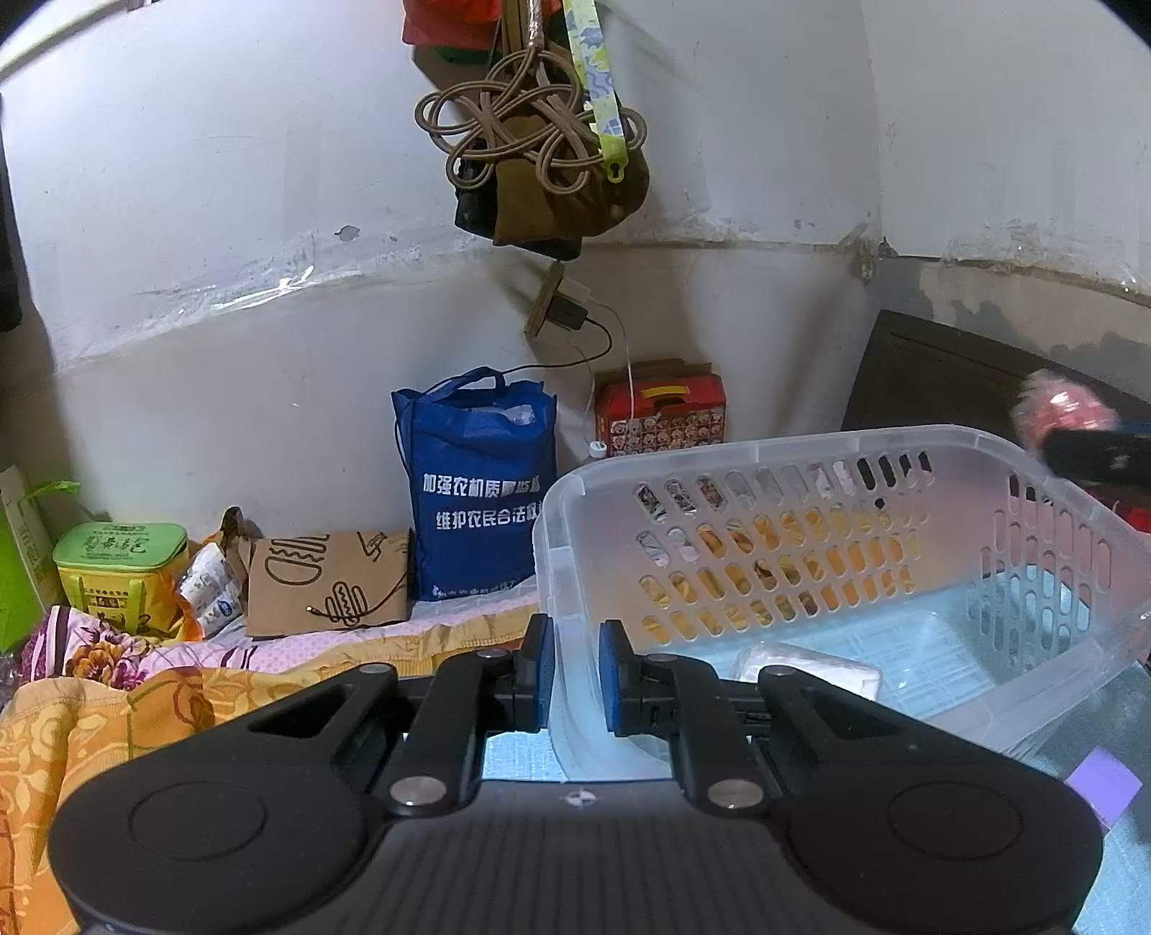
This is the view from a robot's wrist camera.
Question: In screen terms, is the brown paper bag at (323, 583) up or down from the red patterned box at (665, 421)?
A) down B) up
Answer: A

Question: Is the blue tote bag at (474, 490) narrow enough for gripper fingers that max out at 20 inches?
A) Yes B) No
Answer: A

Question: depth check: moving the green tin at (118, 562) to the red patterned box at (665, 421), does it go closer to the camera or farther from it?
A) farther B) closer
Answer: A

